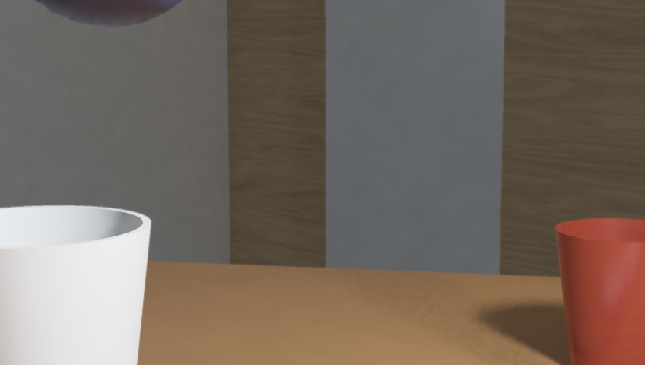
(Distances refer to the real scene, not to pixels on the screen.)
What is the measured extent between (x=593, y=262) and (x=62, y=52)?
11.618ft

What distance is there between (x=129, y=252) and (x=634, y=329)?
0.300 meters

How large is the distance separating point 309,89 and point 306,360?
3.557 meters

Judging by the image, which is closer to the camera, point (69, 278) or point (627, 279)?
point (69, 278)

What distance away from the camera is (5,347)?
449mm

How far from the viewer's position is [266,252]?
447.3 cm

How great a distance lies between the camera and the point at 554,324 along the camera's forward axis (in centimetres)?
77.4

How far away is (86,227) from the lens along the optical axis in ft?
1.712

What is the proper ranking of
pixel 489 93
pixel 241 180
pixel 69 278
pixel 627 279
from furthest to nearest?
pixel 241 180, pixel 489 93, pixel 627 279, pixel 69 278

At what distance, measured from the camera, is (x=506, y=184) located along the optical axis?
369.1cm

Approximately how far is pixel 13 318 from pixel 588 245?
0.317m

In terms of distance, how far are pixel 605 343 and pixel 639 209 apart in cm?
281.9

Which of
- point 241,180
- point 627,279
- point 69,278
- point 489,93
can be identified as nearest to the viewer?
point 69,278

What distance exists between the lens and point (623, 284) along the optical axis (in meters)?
0.643

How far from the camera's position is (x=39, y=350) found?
0.450 m

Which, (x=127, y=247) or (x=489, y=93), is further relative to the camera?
(x=489, y=93)

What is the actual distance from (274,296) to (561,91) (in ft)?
9.132

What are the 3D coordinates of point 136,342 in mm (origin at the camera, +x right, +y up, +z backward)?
(-71, -62, -485)

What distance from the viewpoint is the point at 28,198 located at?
3.990 metres

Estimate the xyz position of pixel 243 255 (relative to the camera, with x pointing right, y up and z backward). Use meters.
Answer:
(-0.288, -0.266, -4.567)

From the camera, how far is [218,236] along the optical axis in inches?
179.93

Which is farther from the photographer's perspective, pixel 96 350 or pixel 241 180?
pixel 241 180

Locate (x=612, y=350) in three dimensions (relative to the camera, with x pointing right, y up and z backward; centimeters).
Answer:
(15.0, -8.7, -65.4)
